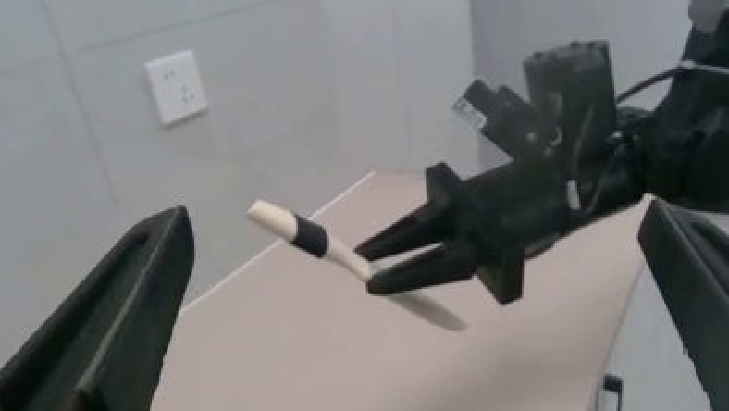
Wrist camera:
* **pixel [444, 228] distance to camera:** 44.1 centimetres
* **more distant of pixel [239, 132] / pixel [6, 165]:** pixel [239, 132]
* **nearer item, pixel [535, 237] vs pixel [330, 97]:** pixel [535, 237]
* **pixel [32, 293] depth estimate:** 68.9 centimetres
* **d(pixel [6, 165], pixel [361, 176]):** 74.4 centimetres
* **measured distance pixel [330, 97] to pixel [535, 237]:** 79.2 centimetres
